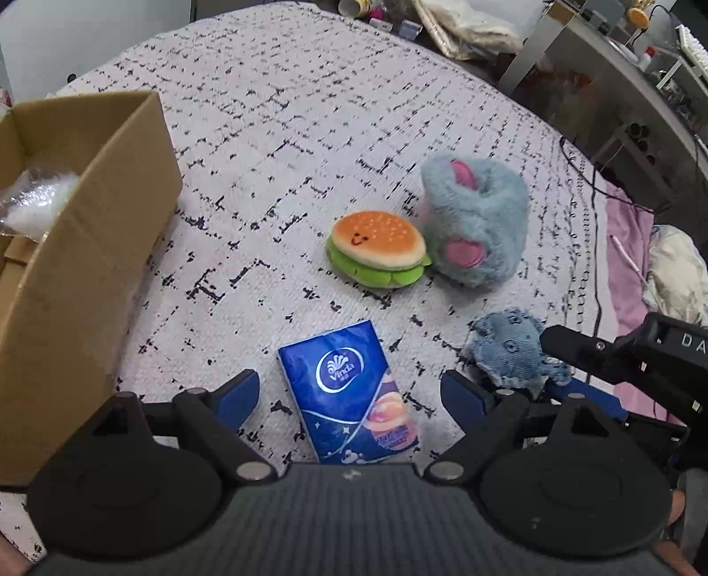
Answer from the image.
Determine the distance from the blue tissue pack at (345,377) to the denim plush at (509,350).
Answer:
roughly 10.1 cm
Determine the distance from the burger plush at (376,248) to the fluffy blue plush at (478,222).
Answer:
roughly 5.9 cm
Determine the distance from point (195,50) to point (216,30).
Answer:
roughly 8.4 cm
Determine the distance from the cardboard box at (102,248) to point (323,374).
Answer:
roughly 11.8 cm
